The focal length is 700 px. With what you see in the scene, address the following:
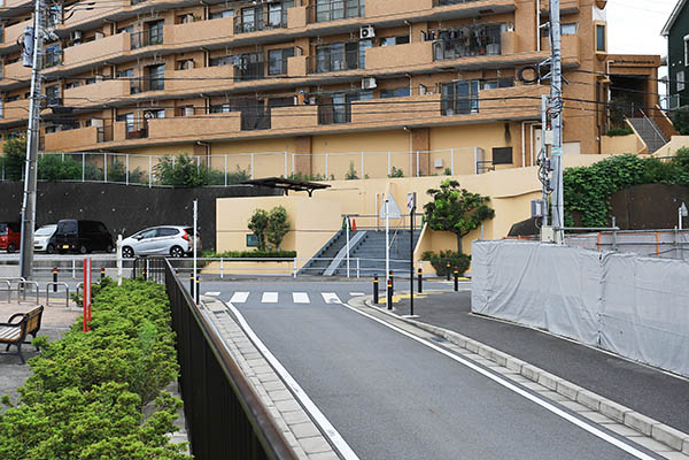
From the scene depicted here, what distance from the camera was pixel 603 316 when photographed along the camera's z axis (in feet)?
40.2

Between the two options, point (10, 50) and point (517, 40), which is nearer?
point (517, 40)

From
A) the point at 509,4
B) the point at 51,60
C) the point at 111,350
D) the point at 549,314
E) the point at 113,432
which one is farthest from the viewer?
the point at 51,60

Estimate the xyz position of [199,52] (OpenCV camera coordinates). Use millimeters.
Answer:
(-10026, -12245, 48281)

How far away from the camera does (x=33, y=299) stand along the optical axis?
21.2m

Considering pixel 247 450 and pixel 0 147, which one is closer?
pixel 247 450

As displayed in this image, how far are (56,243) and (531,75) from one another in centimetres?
2741

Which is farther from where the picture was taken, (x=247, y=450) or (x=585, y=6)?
(x=585, y=6)

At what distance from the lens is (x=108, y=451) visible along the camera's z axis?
14.4 feet

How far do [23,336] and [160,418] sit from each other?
692 centimetres

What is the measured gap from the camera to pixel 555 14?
2112 centimetres

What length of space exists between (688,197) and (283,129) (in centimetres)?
2353

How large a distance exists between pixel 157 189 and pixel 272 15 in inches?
535

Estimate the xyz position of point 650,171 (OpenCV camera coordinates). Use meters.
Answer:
(13.56, -2.57, 31.00)

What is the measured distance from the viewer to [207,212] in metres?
40.4

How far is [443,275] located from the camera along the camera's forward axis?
32.2m

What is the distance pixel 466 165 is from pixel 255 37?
1653cm

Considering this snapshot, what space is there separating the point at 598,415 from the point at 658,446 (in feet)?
4.07

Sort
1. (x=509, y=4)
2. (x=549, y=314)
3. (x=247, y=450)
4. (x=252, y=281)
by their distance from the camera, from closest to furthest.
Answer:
(x=247, y=450) → (x=549, y=314) → (x=252, y=281) → (x=509, y=4)

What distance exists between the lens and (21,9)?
5756 centimetres

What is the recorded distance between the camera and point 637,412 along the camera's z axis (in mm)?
8328

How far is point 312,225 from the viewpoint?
34000mm

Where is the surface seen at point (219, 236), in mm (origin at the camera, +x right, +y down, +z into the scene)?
(-6289, 319, 35312)
